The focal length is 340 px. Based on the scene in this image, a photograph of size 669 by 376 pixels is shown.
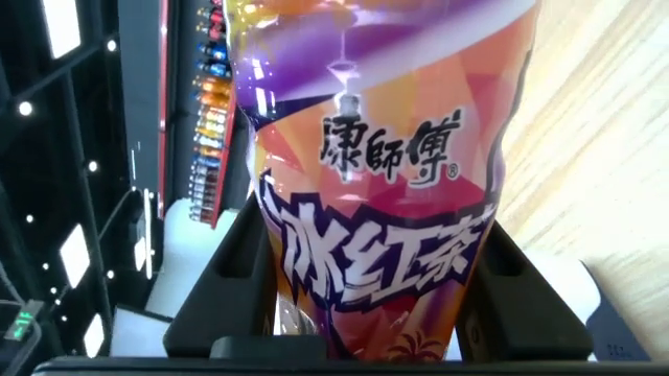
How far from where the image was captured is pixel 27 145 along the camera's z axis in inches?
113.04

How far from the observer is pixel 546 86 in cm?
24.0

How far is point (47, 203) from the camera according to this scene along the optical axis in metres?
3.17

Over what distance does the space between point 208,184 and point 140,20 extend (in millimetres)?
976

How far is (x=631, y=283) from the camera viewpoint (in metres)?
0.17

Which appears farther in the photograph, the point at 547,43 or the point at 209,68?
the point at 209,68

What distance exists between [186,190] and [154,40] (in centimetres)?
93.1

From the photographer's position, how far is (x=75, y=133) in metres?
3.36

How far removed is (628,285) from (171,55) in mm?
2047

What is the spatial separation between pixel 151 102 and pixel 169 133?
197mm

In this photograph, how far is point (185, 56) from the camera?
1821 millimetres

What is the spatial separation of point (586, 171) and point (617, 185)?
2.0cm

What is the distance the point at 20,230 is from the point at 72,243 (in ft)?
2.23

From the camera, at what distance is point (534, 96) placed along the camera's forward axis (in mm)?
247

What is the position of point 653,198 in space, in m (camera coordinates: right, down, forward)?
(0.155, 0.005, 0.163)

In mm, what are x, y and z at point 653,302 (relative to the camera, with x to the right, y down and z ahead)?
(147, 51, 155)

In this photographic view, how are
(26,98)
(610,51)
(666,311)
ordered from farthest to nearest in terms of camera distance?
(26,98)
(610,51)
(666,311)

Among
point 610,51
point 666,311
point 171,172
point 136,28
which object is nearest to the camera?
point 666,311

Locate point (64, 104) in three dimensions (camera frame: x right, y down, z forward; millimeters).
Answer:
(-2459, -781, 3152)

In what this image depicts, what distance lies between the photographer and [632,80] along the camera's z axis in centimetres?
18.4

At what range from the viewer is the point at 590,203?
0.19m

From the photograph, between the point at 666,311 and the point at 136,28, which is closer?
the point at 666,311

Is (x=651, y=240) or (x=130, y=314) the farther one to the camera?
(x=130, y=314)
